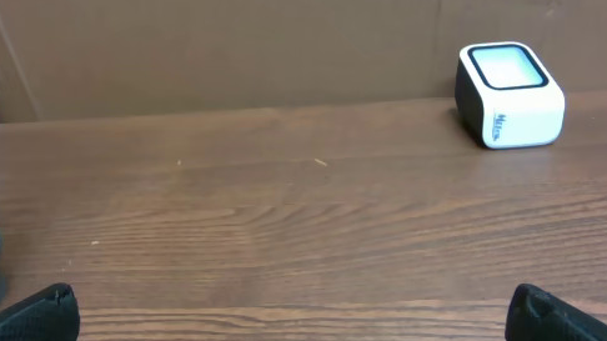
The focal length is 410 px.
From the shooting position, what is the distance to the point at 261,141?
53.0 centimetres

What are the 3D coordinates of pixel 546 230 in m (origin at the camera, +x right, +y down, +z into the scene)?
(0.208, 0.051, 0.355)

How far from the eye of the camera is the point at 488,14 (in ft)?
1.83

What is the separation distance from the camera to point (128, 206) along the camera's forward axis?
0.42m

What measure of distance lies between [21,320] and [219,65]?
593mm

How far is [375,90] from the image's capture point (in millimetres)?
626

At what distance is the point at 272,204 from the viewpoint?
0.41m

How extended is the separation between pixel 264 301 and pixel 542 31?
531 millimetres

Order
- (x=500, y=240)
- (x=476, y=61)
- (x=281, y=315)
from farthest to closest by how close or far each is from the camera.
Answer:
(x=476, y=61) → (x=500, y=240) → (x=281, y=315)

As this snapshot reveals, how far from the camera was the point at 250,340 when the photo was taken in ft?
0.92

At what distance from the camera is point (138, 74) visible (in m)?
0.64

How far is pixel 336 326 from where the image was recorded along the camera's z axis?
28.6cm

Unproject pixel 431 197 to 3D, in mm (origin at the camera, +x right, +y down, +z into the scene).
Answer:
(126, 27, 405)

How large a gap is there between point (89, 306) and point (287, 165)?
0.39m

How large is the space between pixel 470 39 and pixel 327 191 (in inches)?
13.07

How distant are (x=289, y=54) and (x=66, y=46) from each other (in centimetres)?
35.9

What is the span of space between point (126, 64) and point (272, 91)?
0.24m

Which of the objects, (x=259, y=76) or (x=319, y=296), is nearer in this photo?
(x=319, y=296)

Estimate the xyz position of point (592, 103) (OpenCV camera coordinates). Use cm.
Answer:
(39.4, -9.2, 56.3)

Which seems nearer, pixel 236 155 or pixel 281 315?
pixel 281 315

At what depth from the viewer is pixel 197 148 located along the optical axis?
0.52 metres

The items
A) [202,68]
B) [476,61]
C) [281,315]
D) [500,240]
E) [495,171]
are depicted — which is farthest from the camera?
[202,68]
